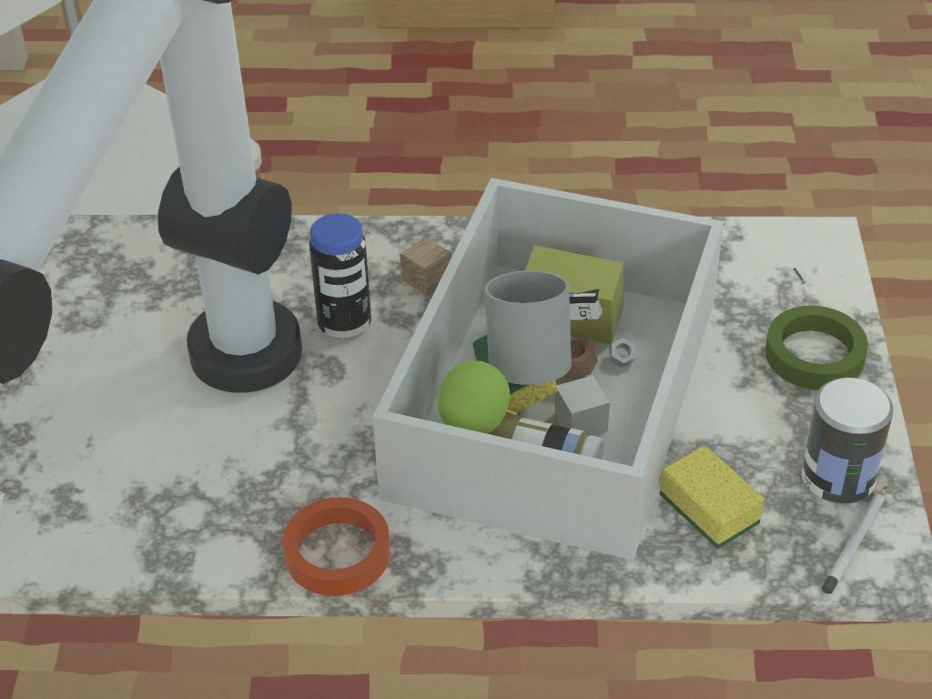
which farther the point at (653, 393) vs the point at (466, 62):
the point at (466, 62)
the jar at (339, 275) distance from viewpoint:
172 centimetres
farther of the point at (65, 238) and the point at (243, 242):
the point at (65, 238)
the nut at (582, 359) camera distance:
170 centimetres
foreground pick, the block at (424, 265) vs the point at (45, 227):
the point at (45, 227)
